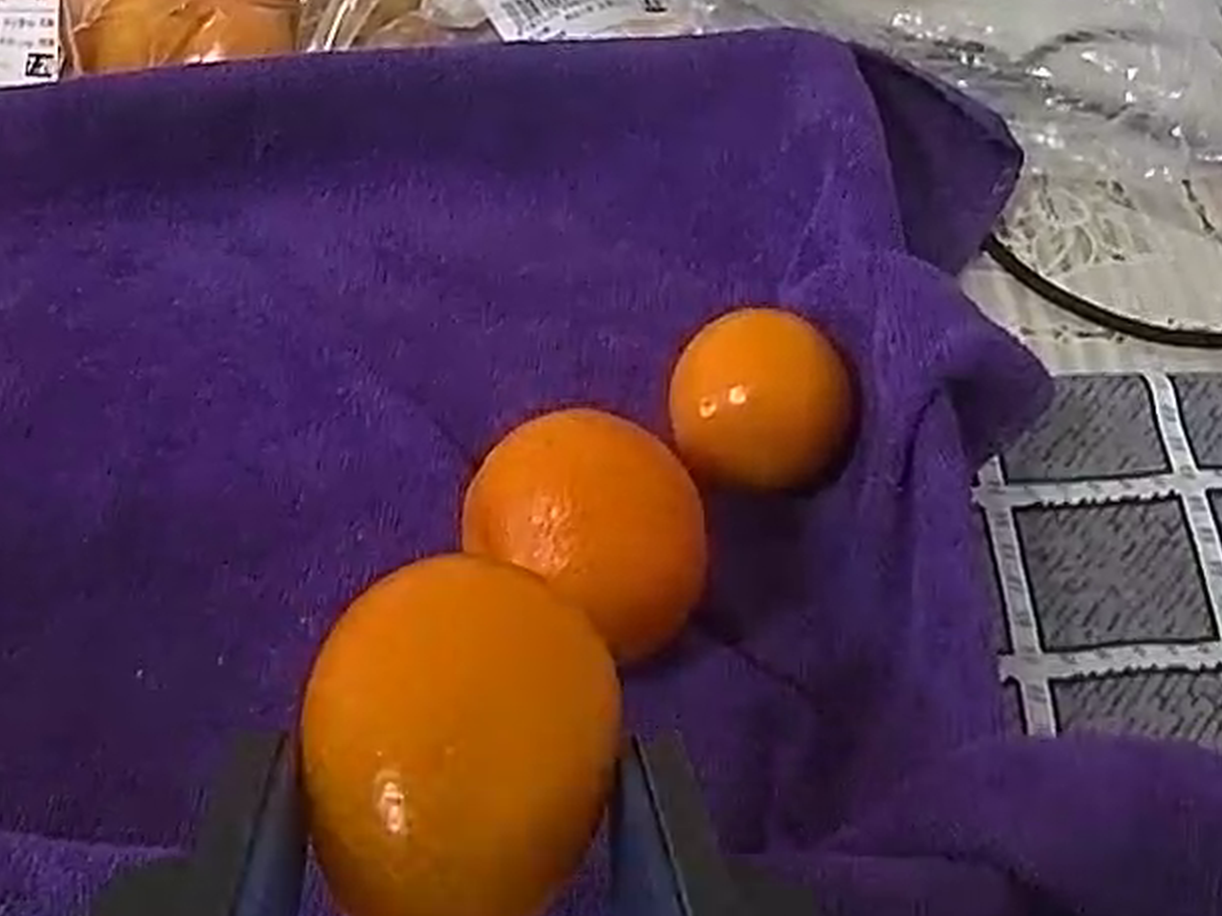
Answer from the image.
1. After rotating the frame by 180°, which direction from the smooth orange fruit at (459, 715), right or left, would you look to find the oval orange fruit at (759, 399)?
left
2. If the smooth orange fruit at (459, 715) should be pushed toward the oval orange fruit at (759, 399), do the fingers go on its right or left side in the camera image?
left
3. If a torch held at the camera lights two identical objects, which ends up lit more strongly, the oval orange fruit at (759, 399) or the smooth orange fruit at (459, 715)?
the smooth orange fruit
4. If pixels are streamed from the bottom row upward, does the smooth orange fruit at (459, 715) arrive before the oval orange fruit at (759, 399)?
yes
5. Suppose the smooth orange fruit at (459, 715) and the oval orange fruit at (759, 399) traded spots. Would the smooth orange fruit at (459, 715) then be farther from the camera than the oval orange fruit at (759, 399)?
yes
